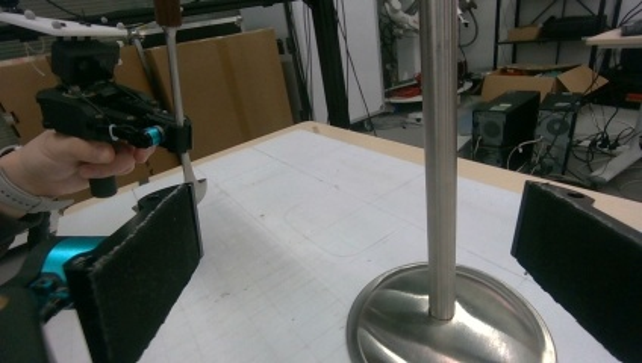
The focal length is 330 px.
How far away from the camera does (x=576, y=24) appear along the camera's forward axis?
102.85 inches

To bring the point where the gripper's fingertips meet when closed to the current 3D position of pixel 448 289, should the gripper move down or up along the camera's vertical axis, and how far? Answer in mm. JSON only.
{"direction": "down", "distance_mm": 71}

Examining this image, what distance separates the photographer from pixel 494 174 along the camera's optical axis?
0.472 m

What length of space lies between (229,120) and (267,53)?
506 millimetres

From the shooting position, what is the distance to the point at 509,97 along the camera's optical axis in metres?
1.800

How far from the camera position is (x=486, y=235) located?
34.1 centimetres

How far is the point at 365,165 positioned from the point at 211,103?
1639 millimetres

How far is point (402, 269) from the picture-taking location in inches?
12.27

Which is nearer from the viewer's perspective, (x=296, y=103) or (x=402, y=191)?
(x=402, y=191)

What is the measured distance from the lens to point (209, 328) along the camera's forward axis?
291 mm

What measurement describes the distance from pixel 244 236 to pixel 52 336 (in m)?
0.208

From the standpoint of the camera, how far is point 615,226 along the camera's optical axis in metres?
0.064

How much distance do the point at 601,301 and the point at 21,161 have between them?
0.413 meters

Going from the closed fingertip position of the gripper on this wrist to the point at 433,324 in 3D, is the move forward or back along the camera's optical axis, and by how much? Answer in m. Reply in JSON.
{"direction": "forward", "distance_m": 0.135}

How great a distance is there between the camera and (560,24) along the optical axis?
269.6cm

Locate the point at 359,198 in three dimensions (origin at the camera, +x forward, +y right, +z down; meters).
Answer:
(0.454, 0.054, 0.025)

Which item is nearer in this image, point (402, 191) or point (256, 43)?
point (402, 191)

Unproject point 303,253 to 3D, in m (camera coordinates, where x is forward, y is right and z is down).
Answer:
(0.367, -0.019, 0.081)

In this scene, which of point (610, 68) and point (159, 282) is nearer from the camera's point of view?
point (159, 282)

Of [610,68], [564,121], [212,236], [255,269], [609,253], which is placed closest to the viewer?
[609,253]

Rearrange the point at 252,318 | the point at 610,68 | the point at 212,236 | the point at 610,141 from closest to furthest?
the point at 252,318 < the point at 212,236 < the point at 610,141 < the point at 610,68

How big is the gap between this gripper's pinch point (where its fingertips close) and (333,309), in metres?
0.205

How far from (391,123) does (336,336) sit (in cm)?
283.7

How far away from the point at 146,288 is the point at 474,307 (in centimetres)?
26.0

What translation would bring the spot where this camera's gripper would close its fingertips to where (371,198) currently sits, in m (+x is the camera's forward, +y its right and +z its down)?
(0.336, 0.061, 0.018)

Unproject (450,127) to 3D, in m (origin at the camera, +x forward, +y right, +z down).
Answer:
(0.186, 0.073, -0.030)

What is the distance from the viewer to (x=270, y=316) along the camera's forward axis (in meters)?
0.292
